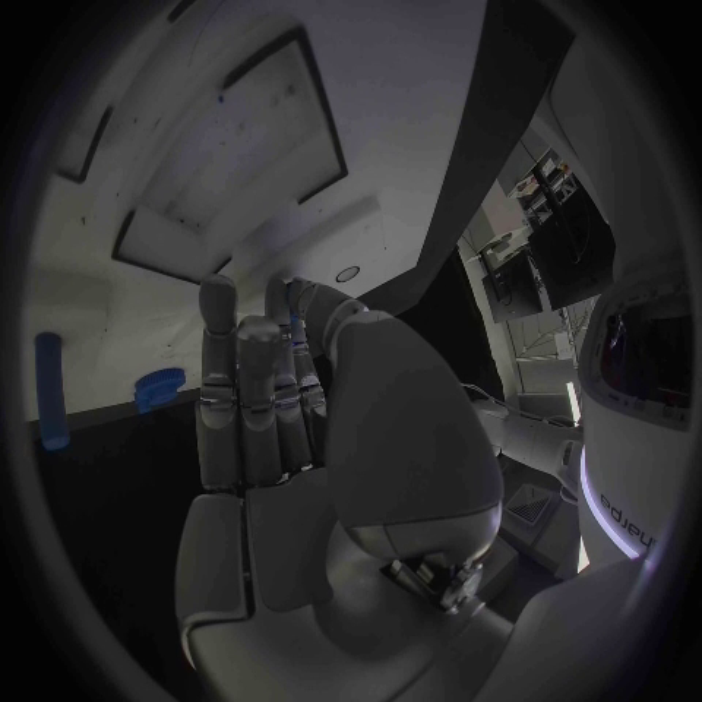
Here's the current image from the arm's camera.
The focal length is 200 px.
* **camera depth of the spot at 347,193:** 3.4 inches.
* **depth reading for the spot at 364,214:** 3.9 inches.
* **camera range to the spot at 372,287:** 9.8 inches.
* **nearest to cam (the spot at 492,212|the spot at 429,237):** The spot at 429,237.
* **range to the spot at 382,250:** 5.8 inches.
* **the spot at 277,227 camera depth:** 3.3 inches.
